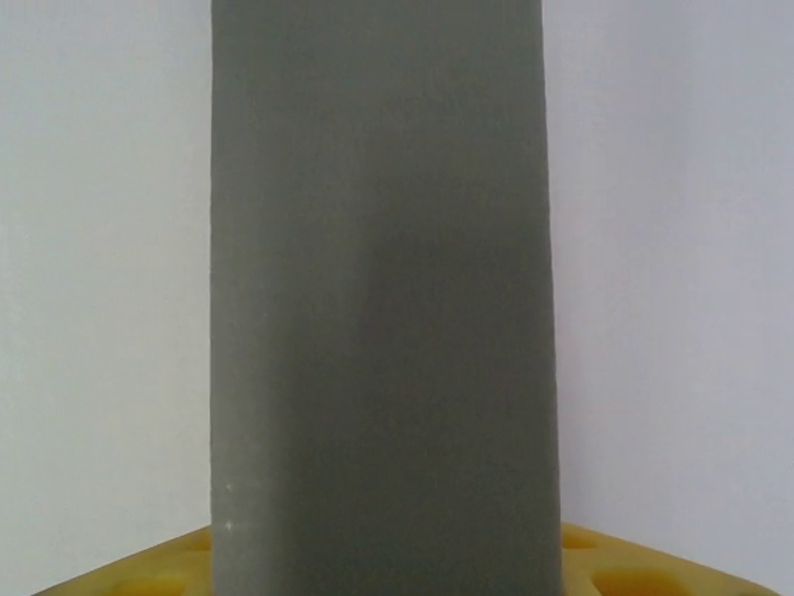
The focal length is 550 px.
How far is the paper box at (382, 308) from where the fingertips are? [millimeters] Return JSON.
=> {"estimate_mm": 50}
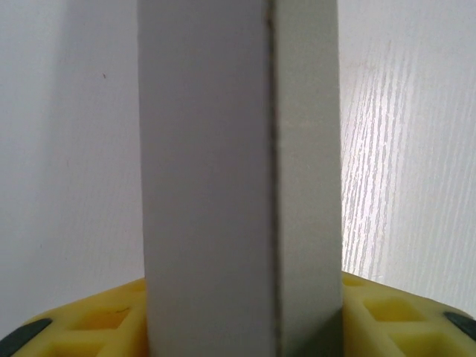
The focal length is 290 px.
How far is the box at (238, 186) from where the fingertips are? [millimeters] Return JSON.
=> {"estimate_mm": 48}
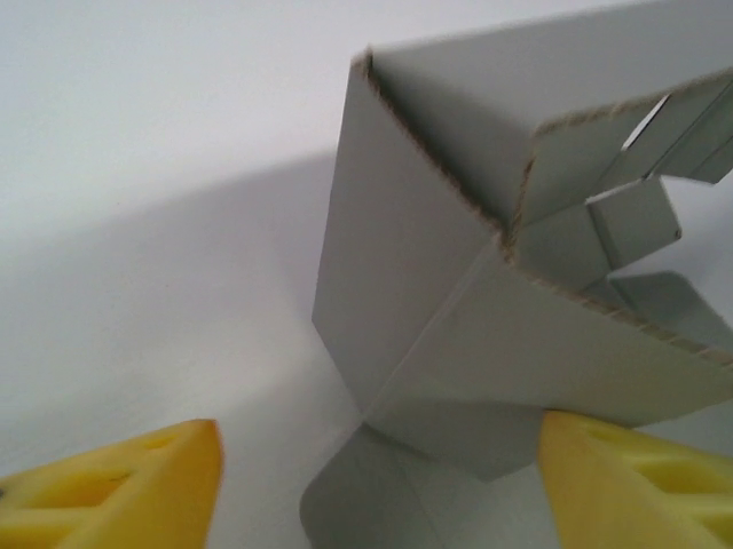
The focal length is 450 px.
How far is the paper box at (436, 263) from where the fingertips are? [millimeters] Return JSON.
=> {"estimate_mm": 39}
